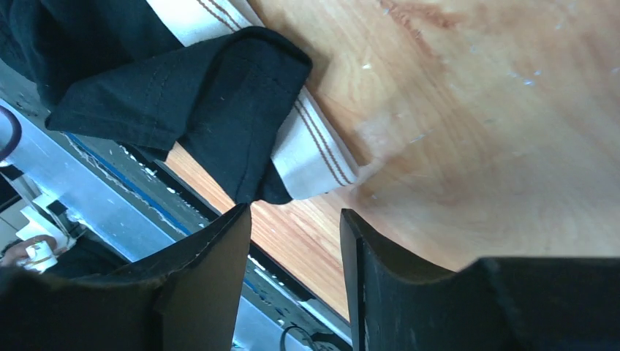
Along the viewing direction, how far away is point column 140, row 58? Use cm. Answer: ~14.0 centimetres
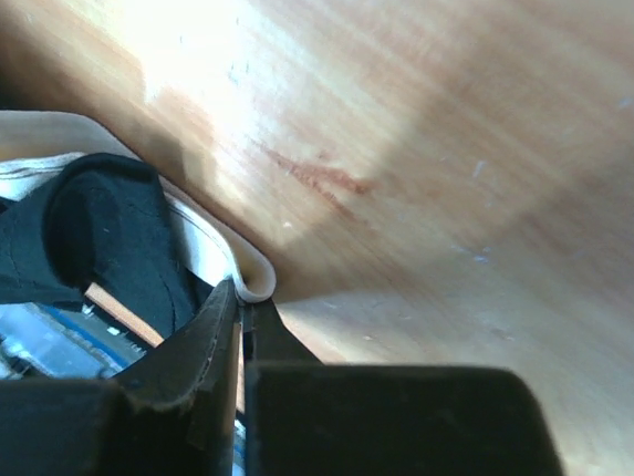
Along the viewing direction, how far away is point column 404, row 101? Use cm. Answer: ~7.6 centimetres
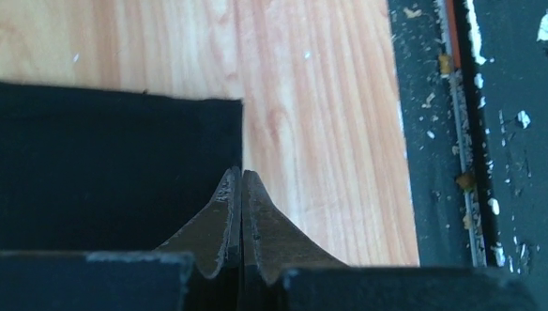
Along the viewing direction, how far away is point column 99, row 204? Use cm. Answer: ~16.6 centimetres
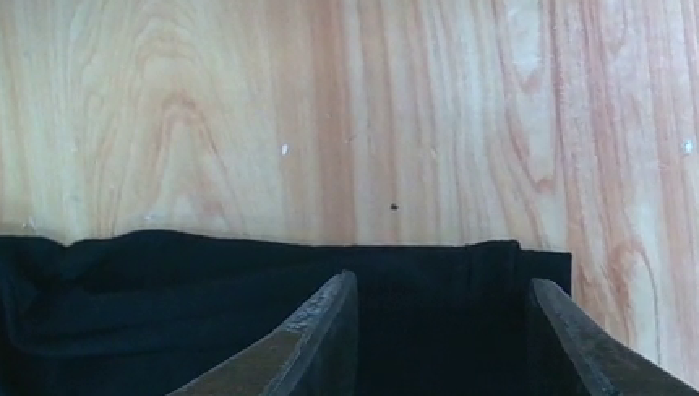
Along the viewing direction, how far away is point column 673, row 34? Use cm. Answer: ~15.6 centimetres
